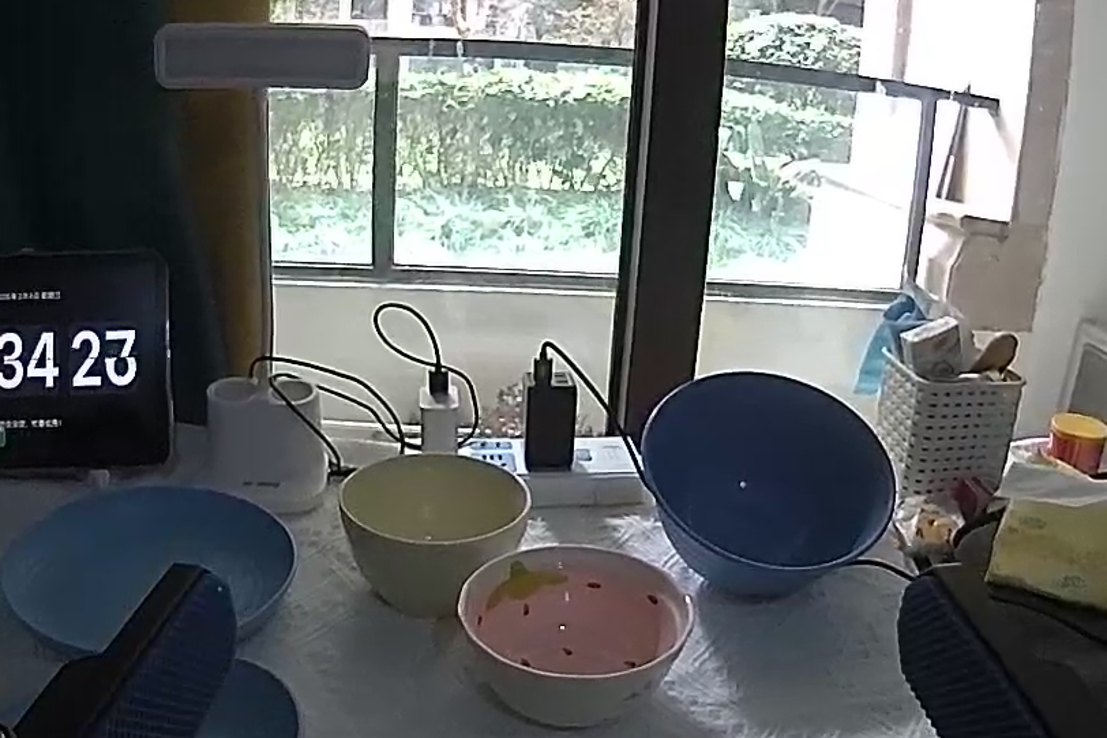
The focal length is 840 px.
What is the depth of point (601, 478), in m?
0.629
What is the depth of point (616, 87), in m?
2.080
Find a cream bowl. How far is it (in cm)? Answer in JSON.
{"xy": [427, 521], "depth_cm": 54.6}
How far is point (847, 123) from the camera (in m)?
2.183
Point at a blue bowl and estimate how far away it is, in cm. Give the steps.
Position in the image: (768, 479)
Opposite edges: (716, 374), (817, 576)
Size in pixels = sqrt((817 - 716)^2 + (576 - 374)^2) = 226 px
True size: about 15.2 cm
Depth = focal length * true size / size in pixels = 840 * 15.2 / 226 = 56.5 cm
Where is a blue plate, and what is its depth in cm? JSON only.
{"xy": [86, 565], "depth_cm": 46.8}
